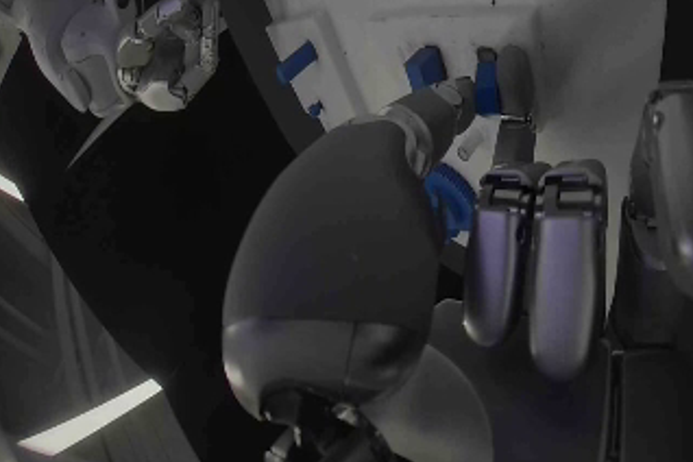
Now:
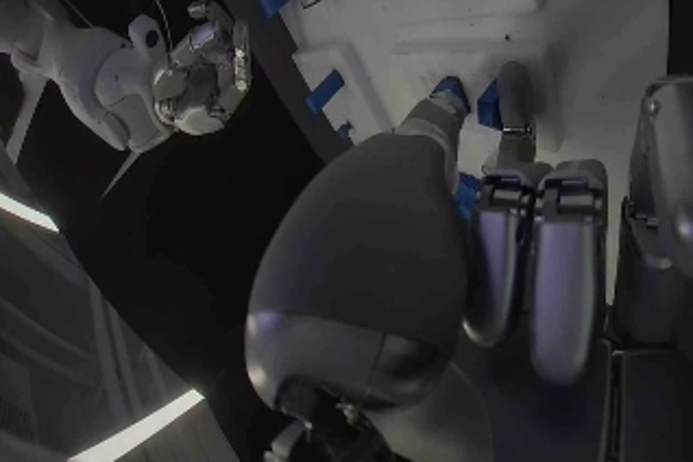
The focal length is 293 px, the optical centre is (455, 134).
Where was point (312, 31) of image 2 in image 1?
[289, 1]
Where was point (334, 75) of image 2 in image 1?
[307, 46]
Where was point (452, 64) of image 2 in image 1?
[432, 31]
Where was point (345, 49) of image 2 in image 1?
[321, 18]
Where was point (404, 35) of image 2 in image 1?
[382, 2]
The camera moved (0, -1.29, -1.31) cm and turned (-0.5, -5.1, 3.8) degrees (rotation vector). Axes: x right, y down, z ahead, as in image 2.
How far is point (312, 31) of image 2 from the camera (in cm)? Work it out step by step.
Match in image 1: (289, 1)
Lens distortion: too large to triangulate
Estimated depth ≈ 28.5 cm
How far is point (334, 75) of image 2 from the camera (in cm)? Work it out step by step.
Match in image 1: (307, 46)
Lens distortion: too large to triangulate
Estimated depth ≈ 26.2 cm
